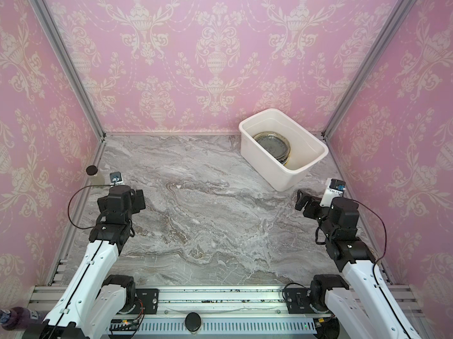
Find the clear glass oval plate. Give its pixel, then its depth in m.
(279, 147), 1.115 m
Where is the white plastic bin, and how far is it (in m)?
(305, 148), 1.011 m
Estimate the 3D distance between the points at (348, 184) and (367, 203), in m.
0.14
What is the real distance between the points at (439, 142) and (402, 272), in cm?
45.9
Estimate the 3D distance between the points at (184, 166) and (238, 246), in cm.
42.9
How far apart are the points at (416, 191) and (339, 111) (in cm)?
49.3
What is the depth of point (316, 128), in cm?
126.3
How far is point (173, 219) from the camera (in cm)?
93.6
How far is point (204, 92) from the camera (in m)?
1.08
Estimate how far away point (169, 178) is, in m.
1.07
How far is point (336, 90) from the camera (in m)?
1.07
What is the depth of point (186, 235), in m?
0.90
